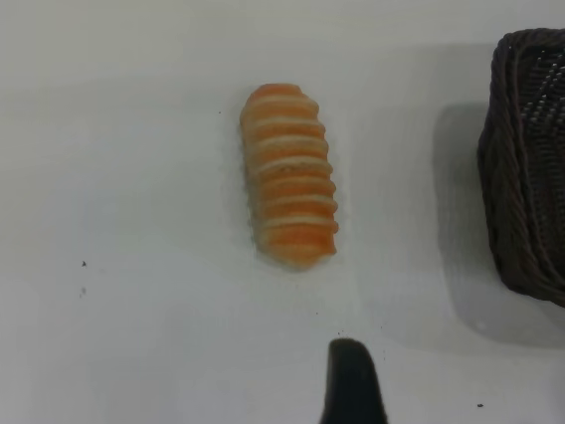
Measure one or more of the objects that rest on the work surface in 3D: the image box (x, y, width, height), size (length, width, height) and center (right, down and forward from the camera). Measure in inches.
- orange bread roll: [241, 84, 97, 184], [5.6, 2.4, 1.6], [0.1, -1.0, 18.1] in

